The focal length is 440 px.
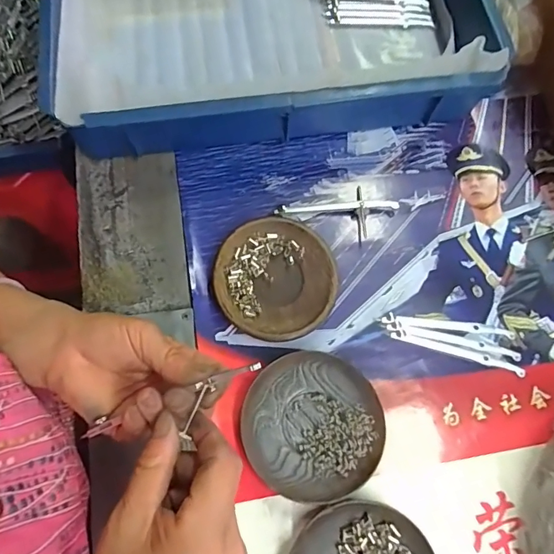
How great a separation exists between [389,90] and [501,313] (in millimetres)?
230

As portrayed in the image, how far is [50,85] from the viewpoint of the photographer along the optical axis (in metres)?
0.385

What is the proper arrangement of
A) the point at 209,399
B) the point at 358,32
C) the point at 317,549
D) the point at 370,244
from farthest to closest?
1. the point at 358,32
2. the point at 370,244
3. the point at 317,549
4. the point at 209,399

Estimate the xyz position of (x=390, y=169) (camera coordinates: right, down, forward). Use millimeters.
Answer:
(117, -111, 457)

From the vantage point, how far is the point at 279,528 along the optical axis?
0.357 metres

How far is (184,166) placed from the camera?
17.73 inches

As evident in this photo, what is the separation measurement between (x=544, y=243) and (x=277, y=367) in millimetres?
286

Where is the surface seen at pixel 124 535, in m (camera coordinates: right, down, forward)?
(-0.075, 0.128, 0.218)

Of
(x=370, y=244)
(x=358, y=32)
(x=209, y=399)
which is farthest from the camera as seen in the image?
(x=358, y=32)

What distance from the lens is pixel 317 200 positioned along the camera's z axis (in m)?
0.442

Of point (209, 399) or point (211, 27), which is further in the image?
point (211, 27)

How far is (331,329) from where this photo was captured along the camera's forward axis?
0.406 m

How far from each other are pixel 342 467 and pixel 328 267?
6.73 inches

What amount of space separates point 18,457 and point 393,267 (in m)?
0.334

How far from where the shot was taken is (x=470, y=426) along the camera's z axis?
385 mm

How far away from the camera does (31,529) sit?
0.874ft

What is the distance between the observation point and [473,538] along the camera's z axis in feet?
1.179

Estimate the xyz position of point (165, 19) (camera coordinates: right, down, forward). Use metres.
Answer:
(-0.127, -0.294, 0.505)

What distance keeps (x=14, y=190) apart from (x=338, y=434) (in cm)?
58.5

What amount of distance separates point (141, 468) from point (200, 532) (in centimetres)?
5.0

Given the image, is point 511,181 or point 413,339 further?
point 511,181

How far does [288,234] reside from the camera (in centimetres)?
41.8

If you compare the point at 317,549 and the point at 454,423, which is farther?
the point at 454,423
